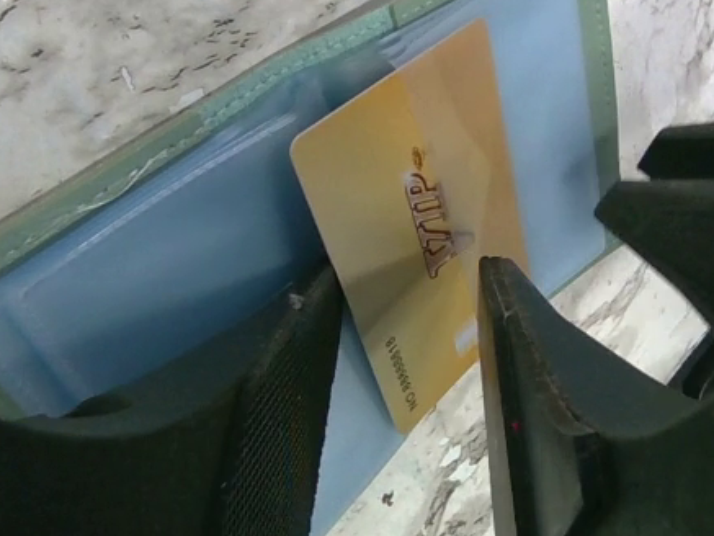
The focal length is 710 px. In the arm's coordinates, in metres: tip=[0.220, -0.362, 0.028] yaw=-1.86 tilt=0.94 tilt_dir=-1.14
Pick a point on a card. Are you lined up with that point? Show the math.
Card: pixel (404, 165)
Going straight down, the gripper lands at: (403, 269)
Gap right in the image ≈ -0.001 m
Gap up in the image ≈ 0.024 m
Image right, in the arm's axes = (cos(yaw), sin(yaw)) = (cos(-1.86), sin(-1.86)) = (-0.285, -0.958)
Image up, in the arm's axes = (-sin(yaw), cos(yaw)) = (0.958, -0.285)
Move = gap right × image right + gap up × image up = -0.001 × (-0.285, -0.958) + 0.024 × (0.958, -0.285) = (0.023, -0.006) m
New position = tip + move = (0.220, -0.362) + (0.023, -0.006) = (0.243, -0.368) m
Distance to move = √(0.023² + (-0.006)²) = 0.024 m
Lined up (within 0.02 m)? 0.024 ≥ 0.02, so no
